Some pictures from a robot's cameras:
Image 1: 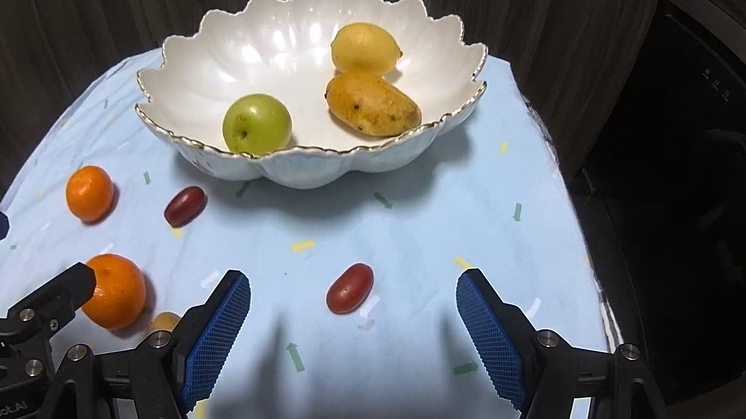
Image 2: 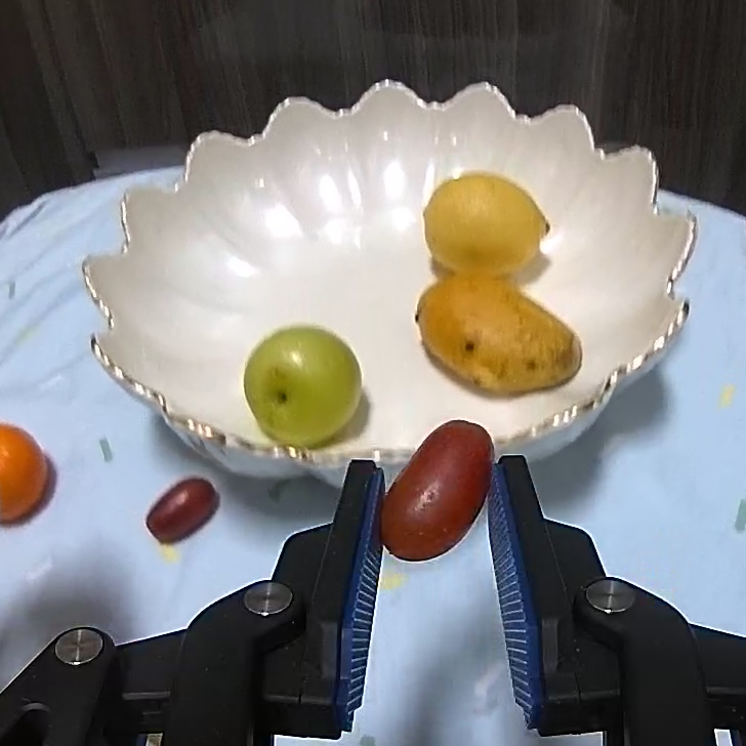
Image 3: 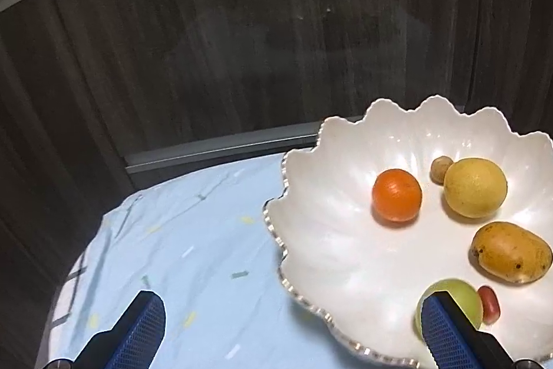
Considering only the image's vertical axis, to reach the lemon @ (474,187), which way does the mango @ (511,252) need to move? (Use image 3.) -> up
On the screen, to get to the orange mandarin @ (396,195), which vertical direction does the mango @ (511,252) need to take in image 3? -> up
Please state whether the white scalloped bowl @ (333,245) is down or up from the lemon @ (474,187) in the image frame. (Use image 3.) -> down
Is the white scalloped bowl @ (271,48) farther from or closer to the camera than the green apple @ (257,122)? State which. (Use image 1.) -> farther
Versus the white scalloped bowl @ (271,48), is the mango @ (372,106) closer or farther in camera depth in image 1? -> closer
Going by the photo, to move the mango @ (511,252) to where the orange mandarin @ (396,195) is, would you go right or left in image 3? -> left
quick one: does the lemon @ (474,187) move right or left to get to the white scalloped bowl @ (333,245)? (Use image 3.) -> left
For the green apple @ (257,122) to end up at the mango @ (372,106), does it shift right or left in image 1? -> right
